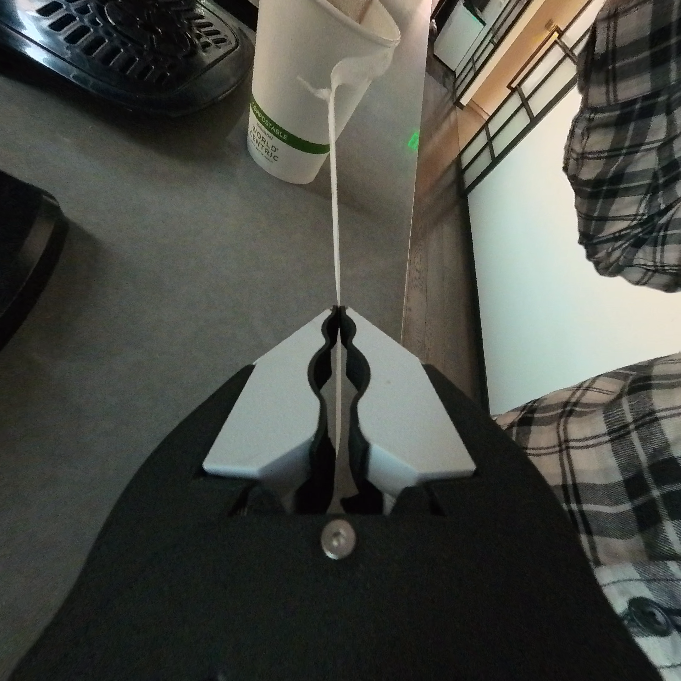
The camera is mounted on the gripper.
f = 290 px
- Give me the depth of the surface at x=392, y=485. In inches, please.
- Approximately 2.7 inches.
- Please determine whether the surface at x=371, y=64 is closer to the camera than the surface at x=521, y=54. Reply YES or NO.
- YES
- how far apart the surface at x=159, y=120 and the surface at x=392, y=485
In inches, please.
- Best guess: 10.8 inches.
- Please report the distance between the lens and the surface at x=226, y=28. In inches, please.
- It's roughly 10.3 inches from the lens.
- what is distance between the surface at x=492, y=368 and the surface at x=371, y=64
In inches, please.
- It's about 81.2 inches.
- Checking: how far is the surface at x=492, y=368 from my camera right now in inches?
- It's 76.2 inches away.
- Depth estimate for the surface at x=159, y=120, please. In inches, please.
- Looks like 8.0 inches.
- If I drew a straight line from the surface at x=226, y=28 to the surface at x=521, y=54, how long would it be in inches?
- The distance is about 235.7 inches.
